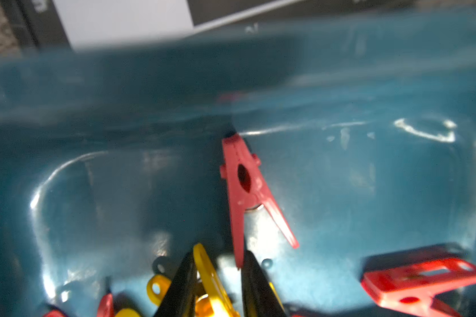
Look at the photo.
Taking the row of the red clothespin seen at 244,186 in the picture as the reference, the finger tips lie below it.
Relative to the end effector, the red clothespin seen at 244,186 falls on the right.
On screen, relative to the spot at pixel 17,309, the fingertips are higher.
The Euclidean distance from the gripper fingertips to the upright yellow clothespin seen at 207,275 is 0.01 metres.
